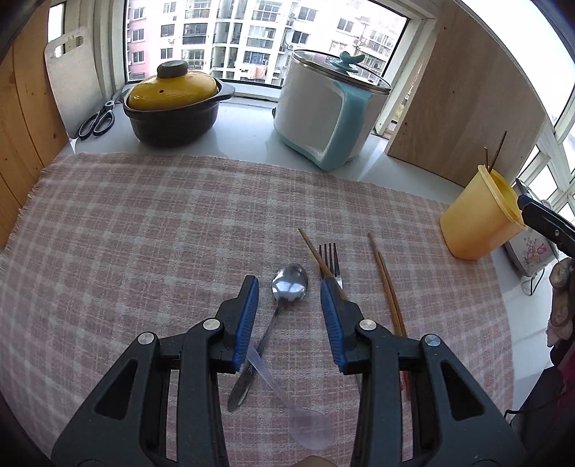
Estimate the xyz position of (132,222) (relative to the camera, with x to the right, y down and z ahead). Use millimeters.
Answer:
(-181, -6, 211)

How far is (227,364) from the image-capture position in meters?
0.065

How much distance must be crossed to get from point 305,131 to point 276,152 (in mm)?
59

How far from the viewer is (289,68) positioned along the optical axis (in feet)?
0.876

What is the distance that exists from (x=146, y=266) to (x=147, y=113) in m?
0.195

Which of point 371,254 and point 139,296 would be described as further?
point 371,254

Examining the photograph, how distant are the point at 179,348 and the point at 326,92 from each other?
296 millimetres

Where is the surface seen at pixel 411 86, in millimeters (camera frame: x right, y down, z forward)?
(258, -295, 342)

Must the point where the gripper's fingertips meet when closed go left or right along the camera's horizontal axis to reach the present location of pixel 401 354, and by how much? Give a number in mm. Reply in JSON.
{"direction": "right", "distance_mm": 42}

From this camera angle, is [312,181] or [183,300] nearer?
[183,300]

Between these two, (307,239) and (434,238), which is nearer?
(307,239)

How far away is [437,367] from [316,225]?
22.6 cm

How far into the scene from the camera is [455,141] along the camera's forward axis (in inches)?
15.16

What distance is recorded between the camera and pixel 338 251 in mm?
256

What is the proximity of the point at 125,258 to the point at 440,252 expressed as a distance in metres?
0.439

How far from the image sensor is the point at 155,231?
0.214 metres

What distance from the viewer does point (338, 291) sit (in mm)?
103

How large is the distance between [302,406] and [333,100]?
34.2 centimetres

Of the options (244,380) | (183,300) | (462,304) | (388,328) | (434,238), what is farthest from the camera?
(434,238)

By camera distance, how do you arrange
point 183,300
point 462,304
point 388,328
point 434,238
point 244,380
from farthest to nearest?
point 434,238 → point 462,304 → point 388,328 → point 183,300 → point 244,380

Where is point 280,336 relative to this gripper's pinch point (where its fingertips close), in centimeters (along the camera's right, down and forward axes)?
(-0.7, 6.7, 5.7)

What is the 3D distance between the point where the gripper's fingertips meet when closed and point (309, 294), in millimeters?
97

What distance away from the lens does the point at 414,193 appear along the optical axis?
1.231 ft

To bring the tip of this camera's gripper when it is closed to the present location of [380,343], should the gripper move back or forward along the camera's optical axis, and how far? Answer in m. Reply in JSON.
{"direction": "back", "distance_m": 0.065}

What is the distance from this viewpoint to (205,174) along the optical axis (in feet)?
0.899

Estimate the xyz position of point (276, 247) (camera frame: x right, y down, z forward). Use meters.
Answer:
(-0.013, 0.022, 0.240)

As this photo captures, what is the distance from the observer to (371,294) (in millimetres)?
233
